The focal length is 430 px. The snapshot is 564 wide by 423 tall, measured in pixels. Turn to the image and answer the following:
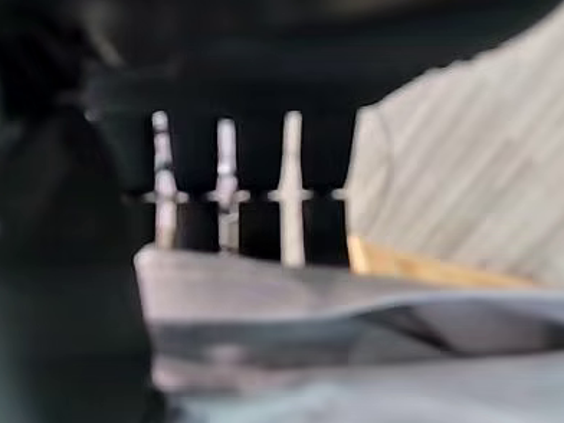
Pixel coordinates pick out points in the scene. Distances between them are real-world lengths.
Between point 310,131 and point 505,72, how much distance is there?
1299 mm

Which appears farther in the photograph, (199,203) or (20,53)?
(199,203)

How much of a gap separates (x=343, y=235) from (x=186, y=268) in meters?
0.050

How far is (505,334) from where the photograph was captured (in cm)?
11.4

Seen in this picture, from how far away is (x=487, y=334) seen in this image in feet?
0.373

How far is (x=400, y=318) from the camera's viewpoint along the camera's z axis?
112 mm

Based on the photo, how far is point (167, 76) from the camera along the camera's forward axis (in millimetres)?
70

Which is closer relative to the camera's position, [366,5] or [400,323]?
[366,5]

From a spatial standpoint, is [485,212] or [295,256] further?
[485,212]

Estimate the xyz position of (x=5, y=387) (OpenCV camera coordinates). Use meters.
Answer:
(-0.041, 0.026, 0.062)

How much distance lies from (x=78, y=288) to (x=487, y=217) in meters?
1.241

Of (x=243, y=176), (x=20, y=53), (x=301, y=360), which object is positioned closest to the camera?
(x=20, y=53)

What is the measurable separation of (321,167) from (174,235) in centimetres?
5.0

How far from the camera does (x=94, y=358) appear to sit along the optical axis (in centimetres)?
7.1

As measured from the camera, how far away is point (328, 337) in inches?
4.35

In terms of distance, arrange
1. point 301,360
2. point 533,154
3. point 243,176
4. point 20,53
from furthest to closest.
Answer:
point 533,154
point 243,176
point 301,360
point 20,53

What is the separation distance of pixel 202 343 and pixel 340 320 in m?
0.035

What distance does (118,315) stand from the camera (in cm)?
7.3

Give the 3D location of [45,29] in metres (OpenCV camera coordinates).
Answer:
(-0.033, -0.025, 0.058)

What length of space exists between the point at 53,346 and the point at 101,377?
0.012 metres

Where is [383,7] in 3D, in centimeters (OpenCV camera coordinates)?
(1.4, -2.9, 6.2)

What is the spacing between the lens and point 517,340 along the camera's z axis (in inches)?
4.51

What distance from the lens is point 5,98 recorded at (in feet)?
0.188
